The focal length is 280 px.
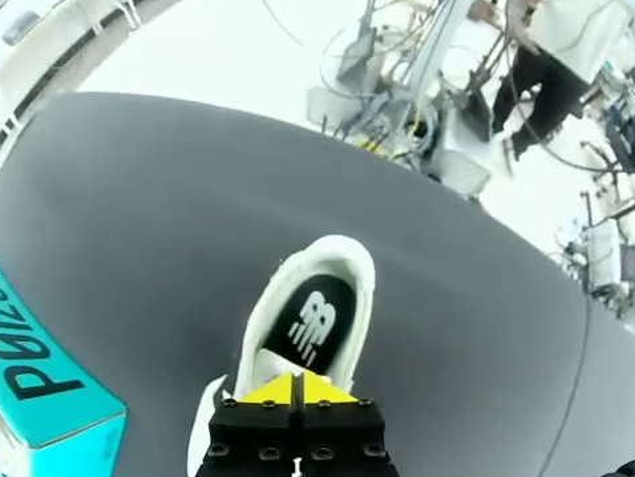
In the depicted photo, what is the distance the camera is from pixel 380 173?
33.4 cm

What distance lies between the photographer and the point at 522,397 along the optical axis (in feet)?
0.84

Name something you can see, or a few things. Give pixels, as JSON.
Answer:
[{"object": "teal shoebox", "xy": [20, 379]}]

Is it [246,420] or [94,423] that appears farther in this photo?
[94,423]

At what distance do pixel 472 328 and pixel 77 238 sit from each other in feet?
1.67

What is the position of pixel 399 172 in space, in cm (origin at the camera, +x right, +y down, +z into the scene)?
(10.3, -8.5, 33.8)

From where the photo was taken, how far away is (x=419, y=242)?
0.31m

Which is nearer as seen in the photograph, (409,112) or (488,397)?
(488,397)

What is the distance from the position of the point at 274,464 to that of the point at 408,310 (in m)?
0.25

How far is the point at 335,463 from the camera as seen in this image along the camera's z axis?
5.8 centimetres

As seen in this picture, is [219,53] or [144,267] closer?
[144,267]

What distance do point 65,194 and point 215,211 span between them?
0.26 m

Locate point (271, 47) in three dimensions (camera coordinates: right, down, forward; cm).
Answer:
(-27.3, -127.2, 152.3)

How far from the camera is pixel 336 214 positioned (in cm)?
30.9

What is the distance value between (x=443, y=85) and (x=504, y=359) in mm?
1150

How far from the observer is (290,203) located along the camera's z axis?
0.31 metres

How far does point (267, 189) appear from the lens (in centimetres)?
31.2

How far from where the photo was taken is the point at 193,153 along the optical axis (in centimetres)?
32.2
